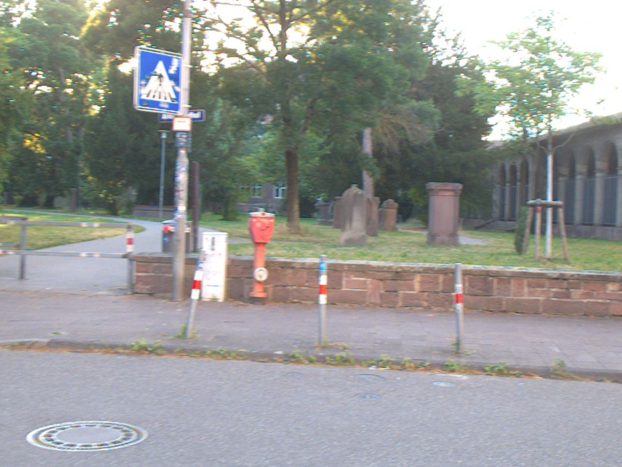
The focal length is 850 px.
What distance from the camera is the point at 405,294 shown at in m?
12.2

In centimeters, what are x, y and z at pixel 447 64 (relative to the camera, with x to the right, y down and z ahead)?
(830, -973, 5110)

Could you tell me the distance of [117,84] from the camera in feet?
182

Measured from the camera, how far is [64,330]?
9.97 metres

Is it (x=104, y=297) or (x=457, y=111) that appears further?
(x=457, y=111)

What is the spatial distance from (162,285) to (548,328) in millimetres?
5438

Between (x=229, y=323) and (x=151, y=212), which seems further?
(x=151, y=212)

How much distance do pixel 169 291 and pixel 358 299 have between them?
9.02 feet

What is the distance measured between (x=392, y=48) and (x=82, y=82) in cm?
4994

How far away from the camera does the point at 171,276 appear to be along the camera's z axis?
40.6ft

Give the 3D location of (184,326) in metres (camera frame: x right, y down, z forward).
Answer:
(-1.43, 1.00, 9.57)

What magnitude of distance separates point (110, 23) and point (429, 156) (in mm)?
22965

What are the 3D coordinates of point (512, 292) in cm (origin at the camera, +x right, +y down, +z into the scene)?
(287, 79, 1207)

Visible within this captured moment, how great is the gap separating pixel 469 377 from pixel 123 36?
21799 millimetres

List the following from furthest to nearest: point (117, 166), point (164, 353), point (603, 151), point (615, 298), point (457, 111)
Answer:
point (117, 166)
point (457, 111)
point (603, 151)
point (615, 298)
point (164, 353)

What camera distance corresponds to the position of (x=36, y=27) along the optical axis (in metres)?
70.1

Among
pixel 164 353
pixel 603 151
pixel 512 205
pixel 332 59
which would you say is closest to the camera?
pixel 164 353

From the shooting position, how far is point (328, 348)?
9313mm

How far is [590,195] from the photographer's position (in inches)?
1813

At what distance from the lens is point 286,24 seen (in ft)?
105

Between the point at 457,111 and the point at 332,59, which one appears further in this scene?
the point at 457,111

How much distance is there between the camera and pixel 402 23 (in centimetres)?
2969

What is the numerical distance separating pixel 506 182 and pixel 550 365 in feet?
182
